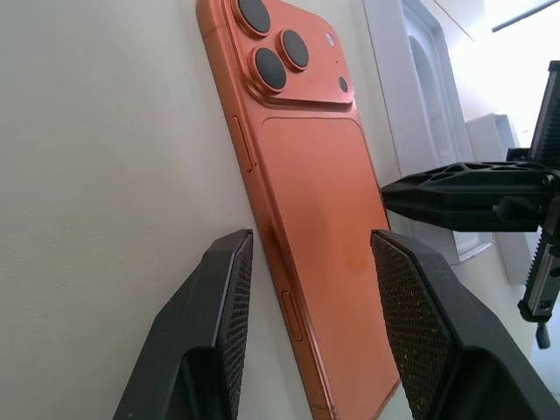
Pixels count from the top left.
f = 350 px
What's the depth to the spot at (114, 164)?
85 millimetres.
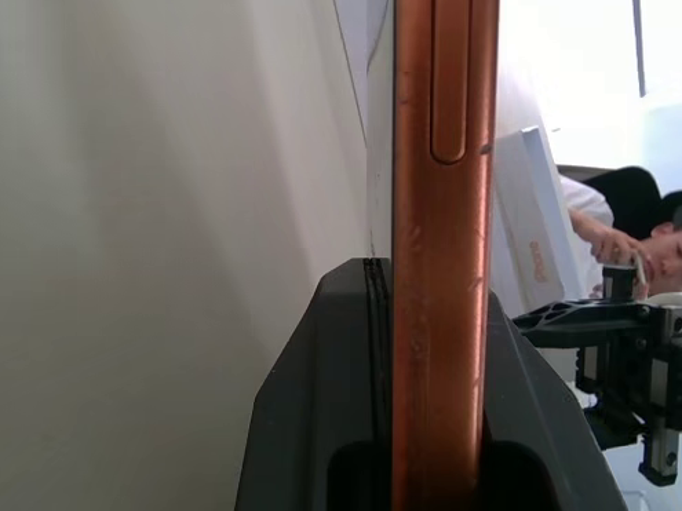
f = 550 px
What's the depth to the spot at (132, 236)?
104 millimetres.
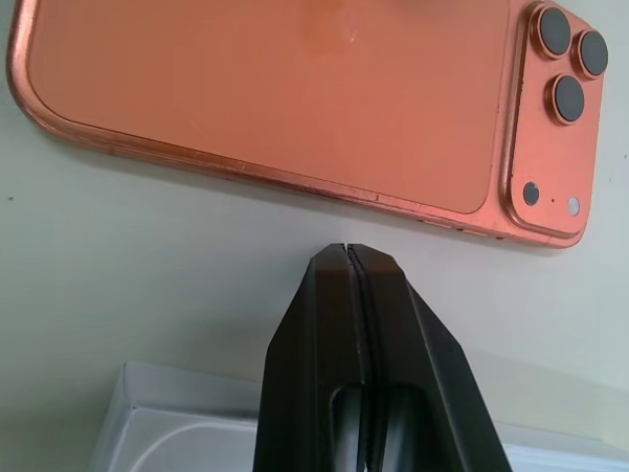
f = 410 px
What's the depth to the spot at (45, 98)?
74 millimetres.
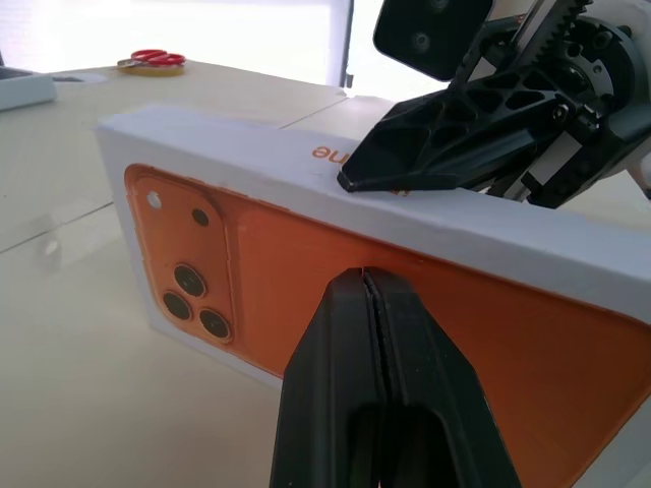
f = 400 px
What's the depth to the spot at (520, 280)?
92 millimetres.
